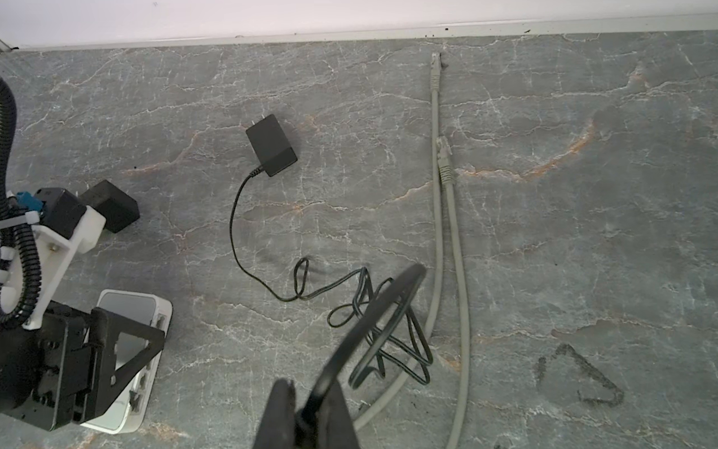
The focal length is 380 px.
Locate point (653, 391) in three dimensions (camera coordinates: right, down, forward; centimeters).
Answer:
(18.2, 9.7, 28.3)

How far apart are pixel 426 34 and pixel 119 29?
453mm

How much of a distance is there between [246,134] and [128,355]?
21.7 cm

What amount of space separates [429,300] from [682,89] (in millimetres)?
269

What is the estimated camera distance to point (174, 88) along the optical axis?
457 millimetres

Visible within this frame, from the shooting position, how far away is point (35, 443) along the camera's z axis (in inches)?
12.71

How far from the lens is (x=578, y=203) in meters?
0.330

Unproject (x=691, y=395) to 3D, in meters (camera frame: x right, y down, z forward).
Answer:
(0.201, 0.096, 0.280)

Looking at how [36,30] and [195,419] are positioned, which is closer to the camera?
[195,419]

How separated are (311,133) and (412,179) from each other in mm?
117

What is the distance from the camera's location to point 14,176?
450 millimetres

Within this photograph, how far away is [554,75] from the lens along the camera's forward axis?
376 mm

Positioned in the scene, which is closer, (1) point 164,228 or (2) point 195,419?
(2) point 195,419

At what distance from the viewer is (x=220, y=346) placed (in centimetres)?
32.9

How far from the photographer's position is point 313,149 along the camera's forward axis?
38.7 centimetres

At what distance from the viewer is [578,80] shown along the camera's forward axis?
0.370 metres

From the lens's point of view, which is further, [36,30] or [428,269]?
[36,30]

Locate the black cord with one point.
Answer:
(347,345)
